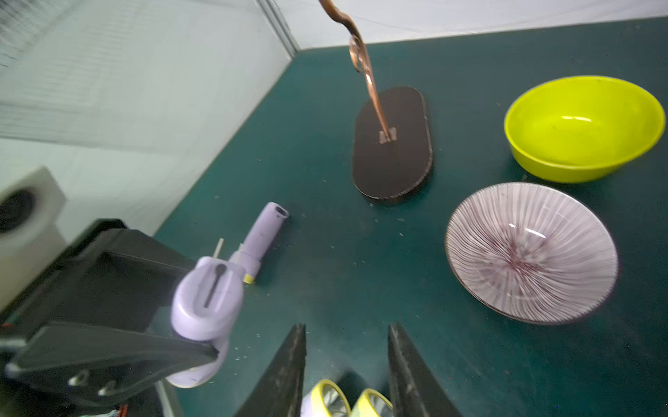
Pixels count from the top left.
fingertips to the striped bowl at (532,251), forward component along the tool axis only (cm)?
12.5 centimetres.

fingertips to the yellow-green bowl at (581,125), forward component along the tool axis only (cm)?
22.2 centimetres.

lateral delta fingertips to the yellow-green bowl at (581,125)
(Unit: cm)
27.6 centimetres right.

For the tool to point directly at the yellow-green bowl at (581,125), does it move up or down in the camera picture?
Up.

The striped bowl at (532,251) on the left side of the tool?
No.

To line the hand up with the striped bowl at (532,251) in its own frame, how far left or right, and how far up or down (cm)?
18.4 centimetres right; 5.4 centimetres down.

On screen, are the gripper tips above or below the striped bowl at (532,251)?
Below.

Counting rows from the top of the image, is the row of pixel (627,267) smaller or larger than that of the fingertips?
Smaller.

